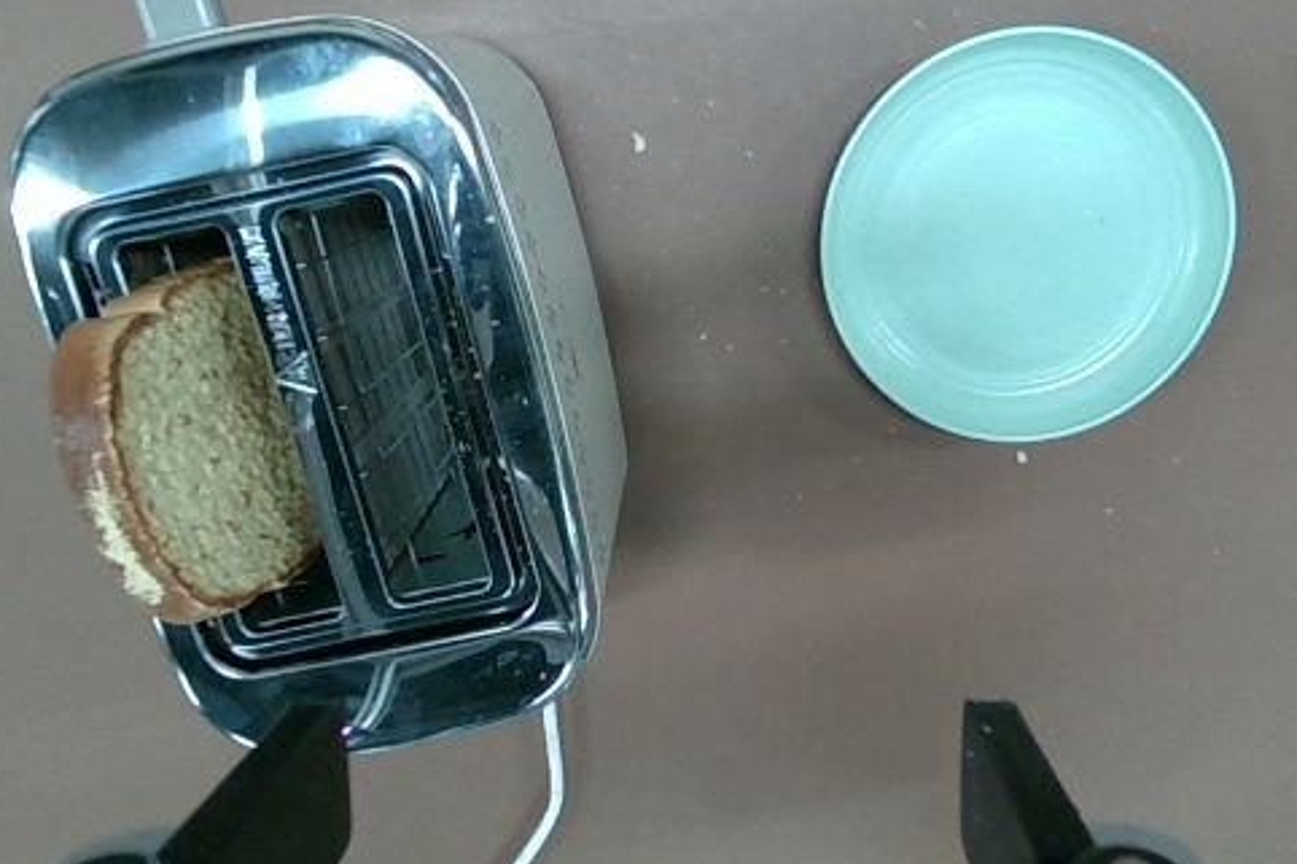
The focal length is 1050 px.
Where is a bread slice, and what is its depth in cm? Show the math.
Position in the image: (181, 458)
Edges: (124, 298), (239, 605)
Size in the image = sqrt((239 - 124)^2 + (605 - 298)^2) = 328 px
Actual size ≈ 10.1 cm
Distance from the camera = focal length * actual size / size in the image = 1050 * 10.1 / 328 = 32.3 cm
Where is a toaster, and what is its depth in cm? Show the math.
Position in the image: (372, 168)
Edges: (238, 24), (441, 733)
Size in the image = sqrt((441 - 238)^2 + (733 - 24)^2) = 737 px
Actual size ≈ 24.5 cm
Distance from the camera = focal length * actual size / size in the image = 1050 * 24.5 / 737 = 34.9 cm
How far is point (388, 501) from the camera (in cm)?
36.1
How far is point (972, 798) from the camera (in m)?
0.145
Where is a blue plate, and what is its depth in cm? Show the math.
Position in the image: (1029, 211)
Edges: (1027, 28), (1027, 440)
Size in the image = 440 - 28 = 412 px
Actual size ≈ 20.0 cm
Distance from the camera = focal length * actual size / size in the image = 1050 * 20.0 / 412 = 51.0 cm
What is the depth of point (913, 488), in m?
0.547
